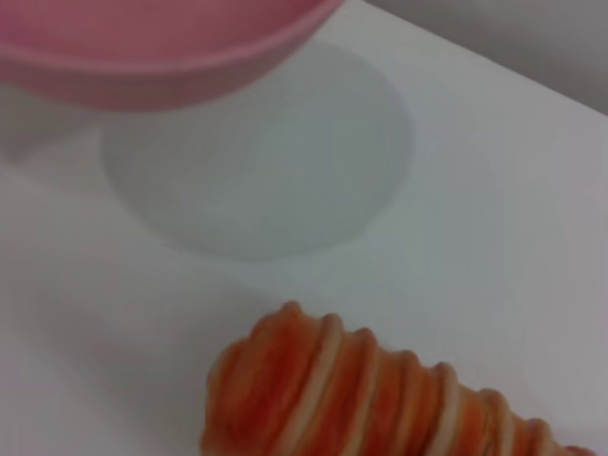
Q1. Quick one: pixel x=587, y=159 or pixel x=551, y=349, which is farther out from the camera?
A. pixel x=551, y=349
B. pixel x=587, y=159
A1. B

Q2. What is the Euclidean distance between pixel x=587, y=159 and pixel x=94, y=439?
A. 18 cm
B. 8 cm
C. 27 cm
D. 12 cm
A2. C

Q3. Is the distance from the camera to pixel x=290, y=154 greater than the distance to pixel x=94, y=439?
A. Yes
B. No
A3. A

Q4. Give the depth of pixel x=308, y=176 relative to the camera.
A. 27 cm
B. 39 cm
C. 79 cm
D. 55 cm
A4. A

